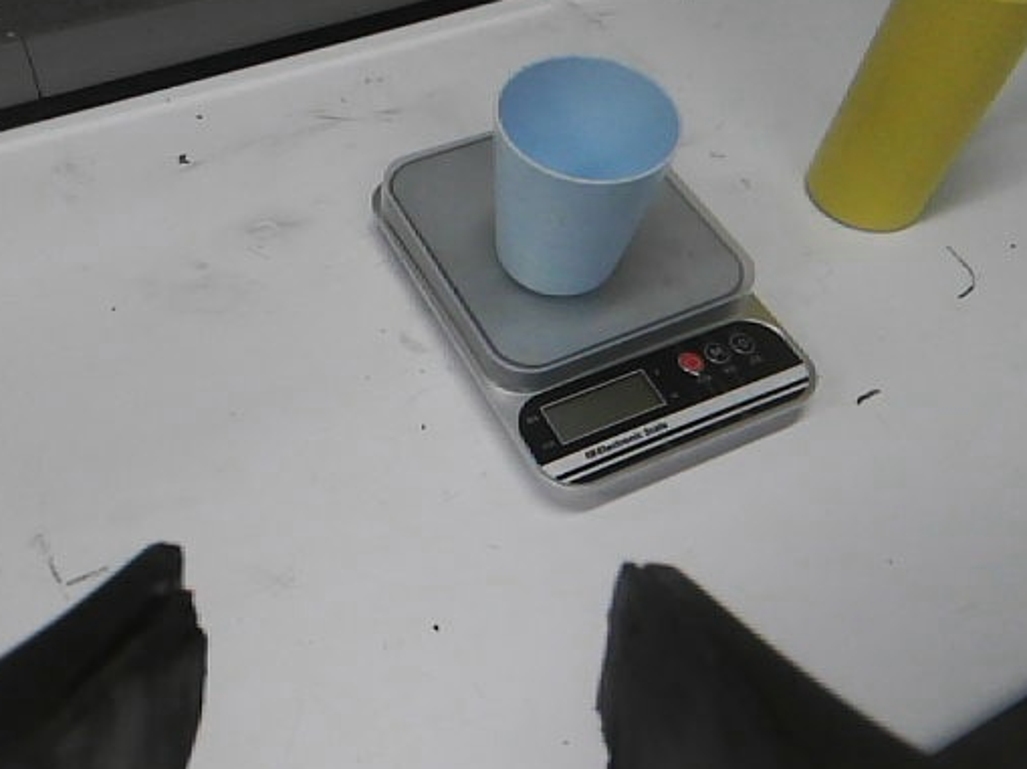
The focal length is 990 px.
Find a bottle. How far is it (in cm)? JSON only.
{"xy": [961, 21], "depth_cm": 44.3}
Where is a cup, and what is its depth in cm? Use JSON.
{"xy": [586, 126], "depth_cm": 43.9}
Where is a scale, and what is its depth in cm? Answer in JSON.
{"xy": [620, 384], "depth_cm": 44.6}
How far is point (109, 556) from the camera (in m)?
0.409
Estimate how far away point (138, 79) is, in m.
0.584
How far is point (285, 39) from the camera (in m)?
0.604
